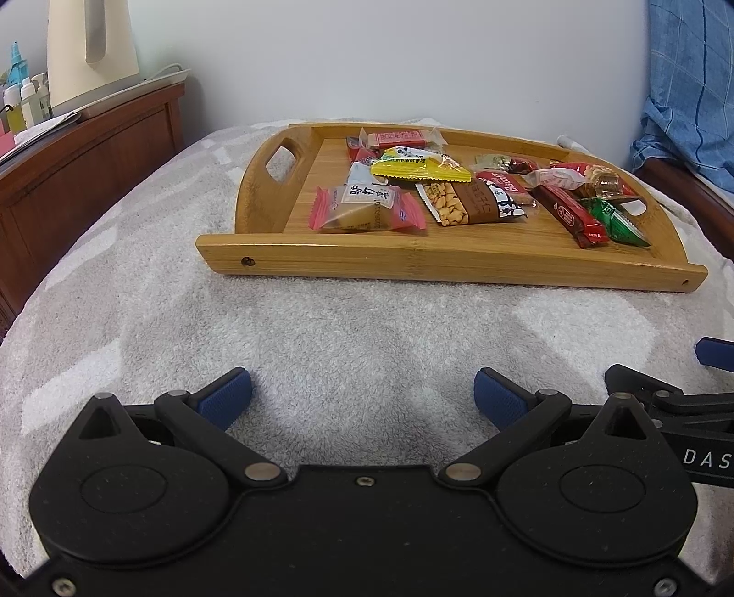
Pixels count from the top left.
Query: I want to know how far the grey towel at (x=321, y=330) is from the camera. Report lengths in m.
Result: 0.170 meters
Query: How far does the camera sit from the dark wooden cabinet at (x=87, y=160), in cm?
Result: 30.9 centimeters
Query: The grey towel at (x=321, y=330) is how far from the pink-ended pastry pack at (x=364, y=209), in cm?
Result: 7.8 centimeters
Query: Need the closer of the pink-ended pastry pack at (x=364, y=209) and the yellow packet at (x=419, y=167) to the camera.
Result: the pink-ended pastry pack
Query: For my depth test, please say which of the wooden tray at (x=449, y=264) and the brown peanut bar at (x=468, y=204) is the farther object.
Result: the brown peanut bar
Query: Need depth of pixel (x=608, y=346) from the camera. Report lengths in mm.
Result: 161 millimeters
